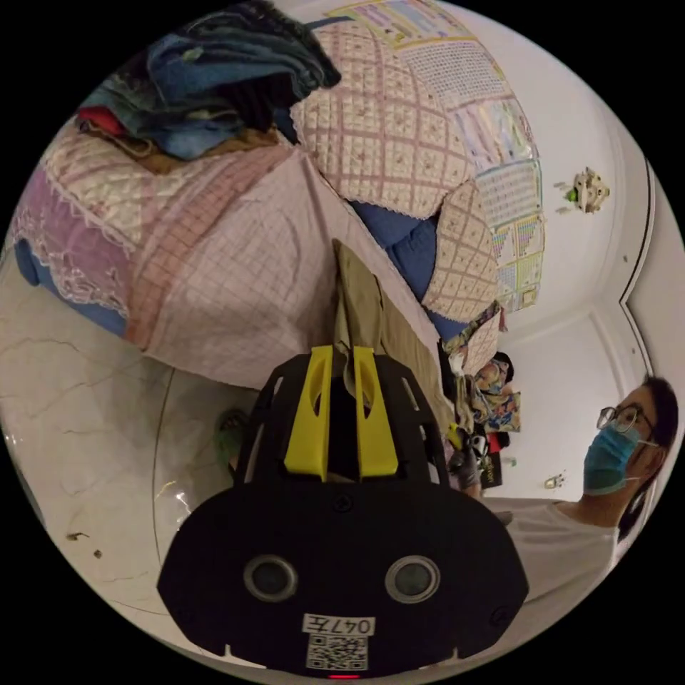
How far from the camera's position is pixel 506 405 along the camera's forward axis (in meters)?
2.624

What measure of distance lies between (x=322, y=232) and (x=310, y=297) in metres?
0.262

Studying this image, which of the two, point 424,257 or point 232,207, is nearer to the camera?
point 232,207

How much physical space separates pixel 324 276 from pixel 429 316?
1.435m

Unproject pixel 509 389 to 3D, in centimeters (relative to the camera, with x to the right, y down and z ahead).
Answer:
(291.4, 72.2, 281.2)

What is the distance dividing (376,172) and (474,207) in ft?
2.729

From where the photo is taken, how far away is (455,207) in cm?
101.8

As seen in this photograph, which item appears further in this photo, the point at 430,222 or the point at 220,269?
the point at 430,222

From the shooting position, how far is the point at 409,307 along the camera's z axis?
3.850 feet

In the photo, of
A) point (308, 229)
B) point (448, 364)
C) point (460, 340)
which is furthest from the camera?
point (460, 340)

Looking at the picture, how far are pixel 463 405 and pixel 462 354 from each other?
2.368 feet

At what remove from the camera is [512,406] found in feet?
8.425

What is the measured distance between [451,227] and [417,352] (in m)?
0.917

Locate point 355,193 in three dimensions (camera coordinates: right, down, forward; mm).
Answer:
(58, -767, 820)

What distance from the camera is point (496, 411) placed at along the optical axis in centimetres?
267.8

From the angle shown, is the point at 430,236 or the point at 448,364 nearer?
the point at 430,236

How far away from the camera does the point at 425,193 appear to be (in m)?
0.899

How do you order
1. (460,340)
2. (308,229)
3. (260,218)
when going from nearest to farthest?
(260,218) < (308,229) < (460,340)

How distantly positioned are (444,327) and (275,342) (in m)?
1.838

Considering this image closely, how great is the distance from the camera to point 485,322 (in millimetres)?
2054

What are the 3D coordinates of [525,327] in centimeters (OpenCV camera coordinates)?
(333.3, -38.6, 279.8)

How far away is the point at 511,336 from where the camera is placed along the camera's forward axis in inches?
119.55

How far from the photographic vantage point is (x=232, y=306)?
0.322 metres
